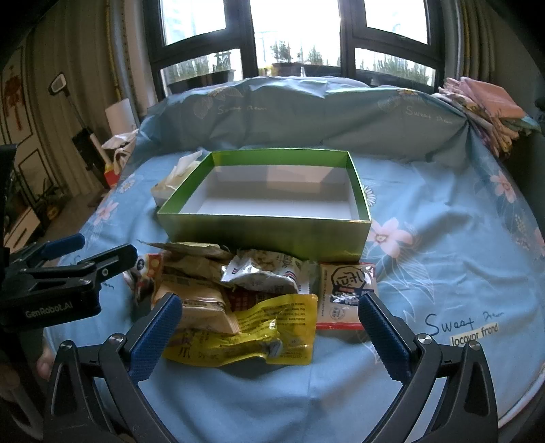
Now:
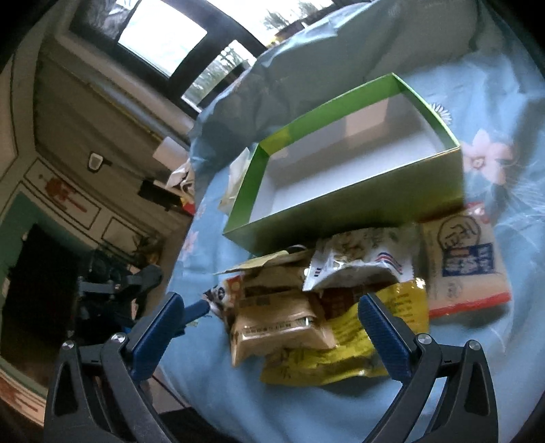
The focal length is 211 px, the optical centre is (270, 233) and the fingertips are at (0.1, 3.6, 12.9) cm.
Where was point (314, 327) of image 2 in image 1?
[224, 312]
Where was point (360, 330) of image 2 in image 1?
[262, 322]
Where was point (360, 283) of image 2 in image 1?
[265, 290]
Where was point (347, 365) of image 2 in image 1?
[246, 350]
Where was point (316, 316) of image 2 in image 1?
[226, 305]
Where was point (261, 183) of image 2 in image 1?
[199, 185]
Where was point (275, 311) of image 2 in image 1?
[192, 292]
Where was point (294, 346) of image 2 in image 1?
[201, 327]
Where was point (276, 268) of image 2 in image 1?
[199, 258]
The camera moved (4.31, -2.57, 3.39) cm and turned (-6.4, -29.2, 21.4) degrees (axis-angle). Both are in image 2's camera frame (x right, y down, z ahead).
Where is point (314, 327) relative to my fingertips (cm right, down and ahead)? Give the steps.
Match in image 1: (224, 312)
Lens distortion: small
With the camera's turn undone = (224, 312) rotated by (6.4, 29.2, -21.4) degrees = (360, 280)
Shift in y = 280 − 327 = -47 px
Pixels from centre = 280 − 233 = 47 px
Depth = (focal length × move down − pixels from centre × move ahead) / shift = (211 × (-2.57) − 47 × 3.39) / (-47) = (-542.27 − 159.33) / (-47) = -701.6 / (-47) = 14.9 cm
Right of the camera ≈ 3.4 cm
Down from the camera ≈ 7.3 cm
From the fingertips = (right, down, depth) − fingertips = (3.4, 7.3, 14.9) − (0.1, 3.6, 12.9) = (3.3, 3.7, 2.0) cm
Would the fingertips close on that exact spot? no
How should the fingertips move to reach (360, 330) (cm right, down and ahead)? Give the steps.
Match in image 1: (262, 322)
Lens distortion: too large to triangulate
Depth ≈ 12.7 cm
Right of the camera ≈ 6.3 cm
Down from the camera ≈ 6.8 cm
From the fingertips = (right, down, depth) − fingertips = (6.3, 6.8, 12.7) − (0.1, 3.6, 12.9) = (6.2, 3.2, -0.2) cm
Would the fingertips close on that exact spot? no
